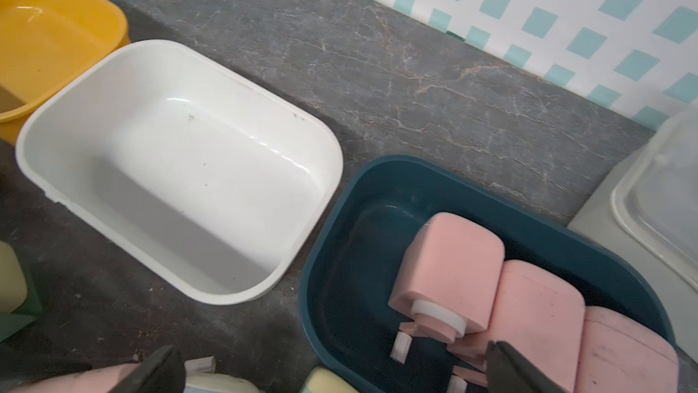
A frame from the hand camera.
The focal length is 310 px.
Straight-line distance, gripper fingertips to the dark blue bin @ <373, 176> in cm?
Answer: 18.8
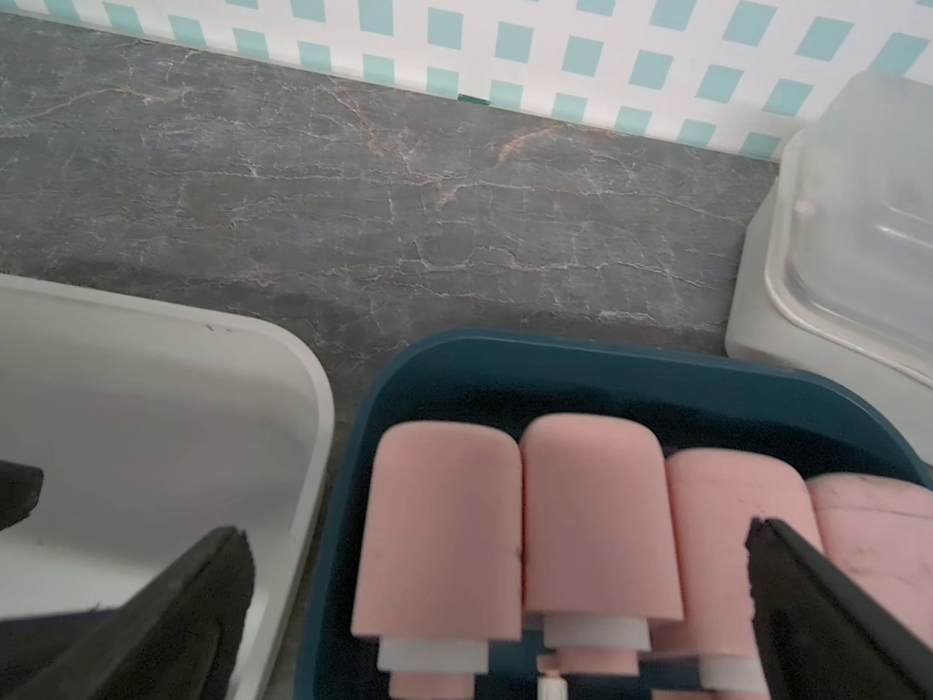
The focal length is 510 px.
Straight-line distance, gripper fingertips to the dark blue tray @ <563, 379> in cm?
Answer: 15.6
